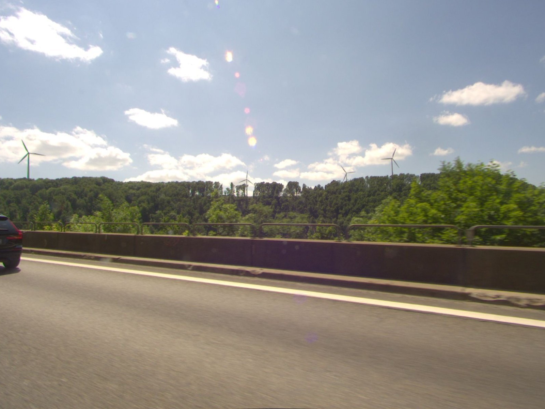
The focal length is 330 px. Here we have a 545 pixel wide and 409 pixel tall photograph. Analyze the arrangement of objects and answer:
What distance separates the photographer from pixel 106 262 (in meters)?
10.9

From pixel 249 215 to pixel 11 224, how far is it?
32.5ft

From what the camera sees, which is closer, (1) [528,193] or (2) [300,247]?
(2) [300,247]

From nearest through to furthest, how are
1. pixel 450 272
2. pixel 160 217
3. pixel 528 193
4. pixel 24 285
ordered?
pixel 450 272, pixel 24 285, pixel 528 193, pixel 160 217

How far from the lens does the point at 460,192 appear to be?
1404 cm

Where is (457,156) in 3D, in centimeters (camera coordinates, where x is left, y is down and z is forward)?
(-800, -196, 1443)

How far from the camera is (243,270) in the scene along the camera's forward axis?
8.34 metres

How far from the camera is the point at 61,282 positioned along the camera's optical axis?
7668 millimetres

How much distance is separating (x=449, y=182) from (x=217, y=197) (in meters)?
10.4

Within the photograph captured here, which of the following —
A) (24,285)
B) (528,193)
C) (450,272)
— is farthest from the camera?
(528,193)

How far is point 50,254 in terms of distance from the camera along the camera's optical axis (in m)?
13.1

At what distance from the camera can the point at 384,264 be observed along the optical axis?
707 cm

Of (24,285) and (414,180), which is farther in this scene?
(414,180)

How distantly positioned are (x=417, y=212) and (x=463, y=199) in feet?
5.73

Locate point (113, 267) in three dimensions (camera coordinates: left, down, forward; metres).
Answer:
(4.70, 1.78, 9.89)

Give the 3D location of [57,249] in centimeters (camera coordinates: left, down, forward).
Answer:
(878, 176, 1362)

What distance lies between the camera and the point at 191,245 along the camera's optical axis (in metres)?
10.2

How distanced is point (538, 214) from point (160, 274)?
37.8 feet

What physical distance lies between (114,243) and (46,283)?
454 centimetres

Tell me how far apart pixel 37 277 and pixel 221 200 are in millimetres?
9509

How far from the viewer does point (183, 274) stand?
8.63 meters

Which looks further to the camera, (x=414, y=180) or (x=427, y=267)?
(x=414, y=180)

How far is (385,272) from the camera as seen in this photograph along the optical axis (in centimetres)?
704
